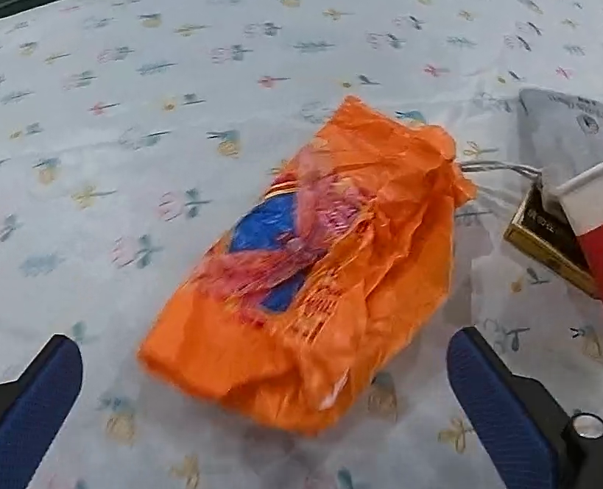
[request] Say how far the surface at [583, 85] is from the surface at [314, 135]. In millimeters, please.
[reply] roughly 194 mm
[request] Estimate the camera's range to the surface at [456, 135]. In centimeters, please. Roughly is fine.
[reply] roughly 22 cm
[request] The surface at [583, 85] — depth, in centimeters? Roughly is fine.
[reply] roughly 24 cm
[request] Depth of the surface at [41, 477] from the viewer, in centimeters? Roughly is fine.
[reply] roughly 14 cm
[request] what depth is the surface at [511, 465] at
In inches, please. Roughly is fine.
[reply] roughly 3 in
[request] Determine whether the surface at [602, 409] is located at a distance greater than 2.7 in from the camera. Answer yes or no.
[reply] yes
